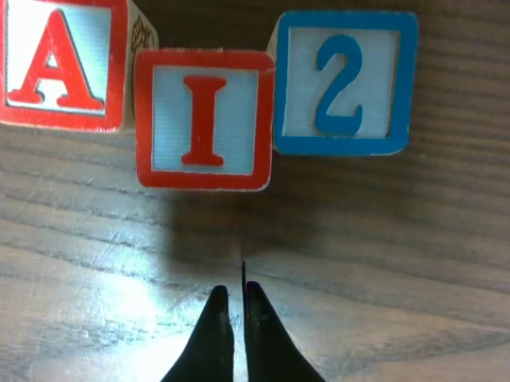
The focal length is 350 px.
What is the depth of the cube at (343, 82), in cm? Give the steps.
Real size: about 2.9 cm
Endpoints: (276, 82), (412, 84)
Size in the image = sqrt((412 - 276)^2 + (84 - 82)^2) = 136 px
Depth = focal length * real size / size in the image = 350 * 2.9 / 136 = 7.5 cm
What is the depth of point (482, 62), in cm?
10.1
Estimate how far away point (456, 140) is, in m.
0.106
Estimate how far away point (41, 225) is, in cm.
11.1
